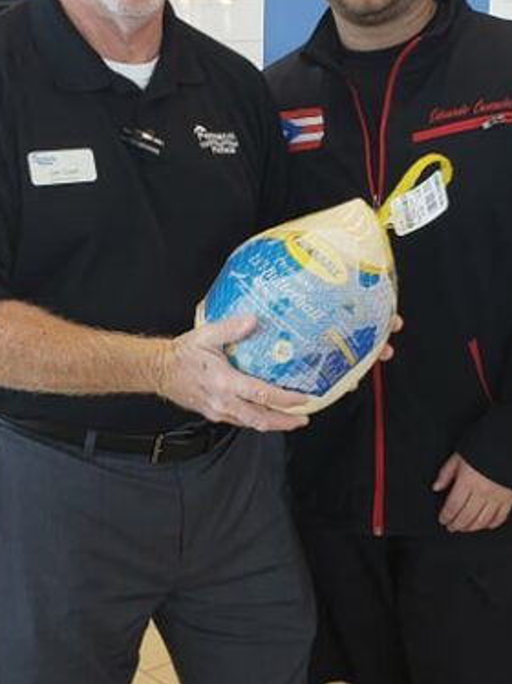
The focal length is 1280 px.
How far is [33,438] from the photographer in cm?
149

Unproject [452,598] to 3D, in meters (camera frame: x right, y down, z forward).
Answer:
(0.26, 0.34, 1.69)

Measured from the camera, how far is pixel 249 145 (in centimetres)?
159

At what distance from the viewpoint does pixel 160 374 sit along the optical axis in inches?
52.6

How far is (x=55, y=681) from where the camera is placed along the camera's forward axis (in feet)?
4.95

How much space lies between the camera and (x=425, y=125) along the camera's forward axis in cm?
162

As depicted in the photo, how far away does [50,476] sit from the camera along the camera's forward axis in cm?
148

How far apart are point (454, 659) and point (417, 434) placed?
309mm

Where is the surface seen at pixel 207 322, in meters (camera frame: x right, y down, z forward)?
(-0.05, -0.02, 1.32)

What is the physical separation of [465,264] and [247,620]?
530 millimetres

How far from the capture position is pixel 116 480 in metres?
1.48

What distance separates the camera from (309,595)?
1.68 metres

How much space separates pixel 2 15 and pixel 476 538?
0.88m

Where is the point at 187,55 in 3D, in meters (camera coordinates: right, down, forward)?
(-0.08, -0.35, 1.57)

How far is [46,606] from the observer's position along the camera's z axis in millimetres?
1485

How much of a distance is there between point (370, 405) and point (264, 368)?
44cm

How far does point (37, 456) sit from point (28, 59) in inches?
18.0

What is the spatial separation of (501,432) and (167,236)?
0.50 metres
